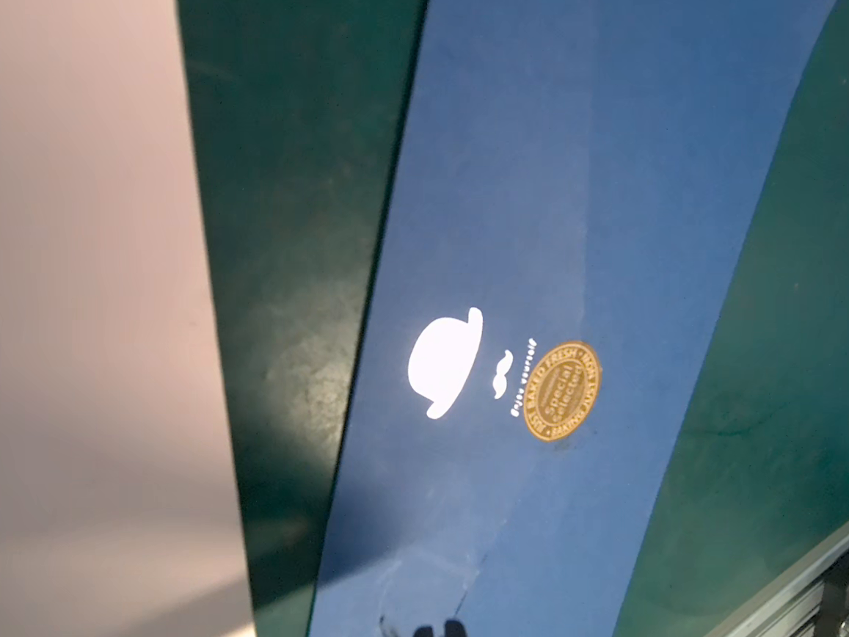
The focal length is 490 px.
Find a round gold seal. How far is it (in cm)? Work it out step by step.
Location: (562, 385)
Edges: (538, 437), (584, 344)
Apparent size = sqrt((584 - 538)^2 + (437 - 344)^2) = 104 px
True size: about 2.6 cm
Depth = focal length * true size / apparent size = 490 * 2.6 / 104 = 12.2 cm
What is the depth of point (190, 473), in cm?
8.9
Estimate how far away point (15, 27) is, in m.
0.062
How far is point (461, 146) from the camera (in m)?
0.095
